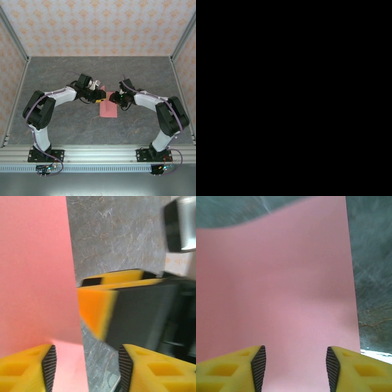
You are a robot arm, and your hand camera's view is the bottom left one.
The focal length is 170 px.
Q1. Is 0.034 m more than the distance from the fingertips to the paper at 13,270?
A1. No

